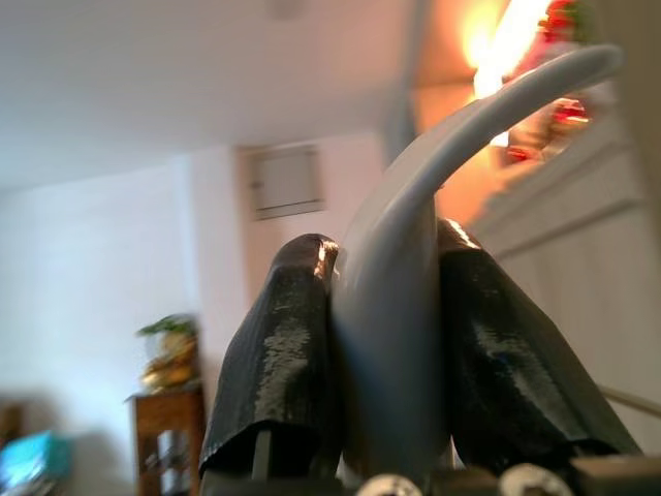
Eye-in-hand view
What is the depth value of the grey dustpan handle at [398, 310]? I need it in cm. 6.4
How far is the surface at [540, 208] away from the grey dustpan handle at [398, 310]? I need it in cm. 95.9
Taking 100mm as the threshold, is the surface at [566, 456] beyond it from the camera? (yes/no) No
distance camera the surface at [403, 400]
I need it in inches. 2.6
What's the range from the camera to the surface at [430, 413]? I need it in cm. 6.6
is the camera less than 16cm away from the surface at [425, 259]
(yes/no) Yes
